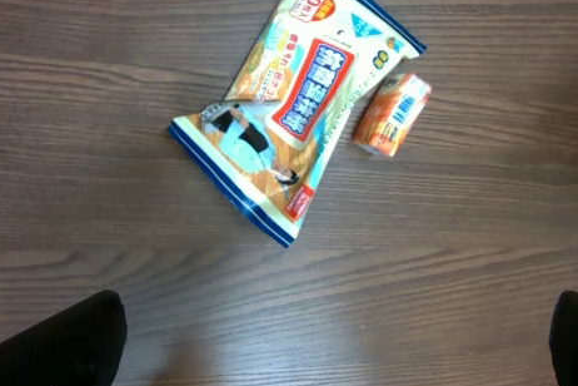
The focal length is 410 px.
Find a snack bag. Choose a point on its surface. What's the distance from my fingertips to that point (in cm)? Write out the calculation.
Where the fingertips would meet: at (326, 314), depth ≈ 9.5 cm
Snack bag: at (333, 43), depth ≈ 35.6 cm
Forward = object depth − fingertip depth = 35.6 − 9.5 = 26.1 cm
Right of the fingertips ≈ 0.4 cm
Down from the fingertips ≈ -14.5 cm
Distance = √(forward² + right² + down²) = √(26.1² + 0.4² + (-14.5)²) = 29.9 cm
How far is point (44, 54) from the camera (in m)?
0.330
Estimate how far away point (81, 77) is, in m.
0.338
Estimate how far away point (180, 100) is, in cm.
35.8
